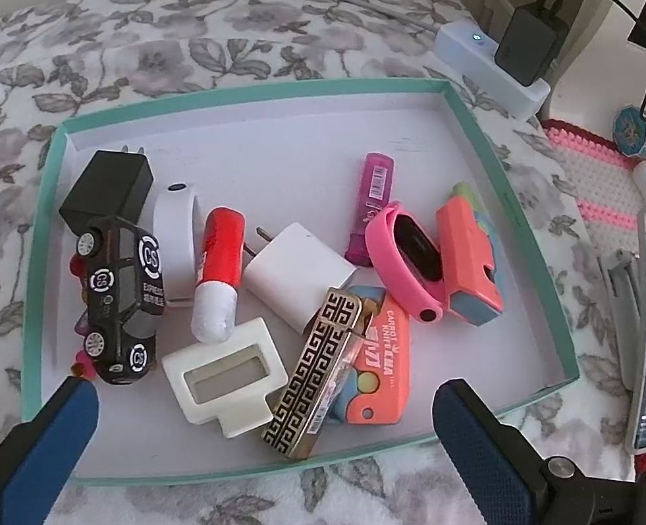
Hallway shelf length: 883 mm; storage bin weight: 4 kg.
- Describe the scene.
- A shallow, light-coloured tray with a teal rim sits on grey and white floral fabric, filled with small items such as a toy car, plug adapters and a pink wristband. Two dark blue gripper fingers reach in from the bottom of the view. A white power strip with a black plug in it is at the upper right.
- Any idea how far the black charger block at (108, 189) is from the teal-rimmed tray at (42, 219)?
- Best guess: 0.048 meters.
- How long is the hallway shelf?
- The hallway shelf is 883 mm long.
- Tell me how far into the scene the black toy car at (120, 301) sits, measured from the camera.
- I'd say 0.145 meters.
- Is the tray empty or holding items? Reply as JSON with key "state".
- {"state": "holding items"}
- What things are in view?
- A shallow tray on floral fabric holds a black toy car, black and white plug adapters, a red and white tube, a purple tube, a pink wristband, a patterned lighter-like item and other small objects, with a white power strip nearby.
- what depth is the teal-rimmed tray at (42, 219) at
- Roughly 0.198 meters.
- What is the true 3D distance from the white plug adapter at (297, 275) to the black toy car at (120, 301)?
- Around 0.085 meters.
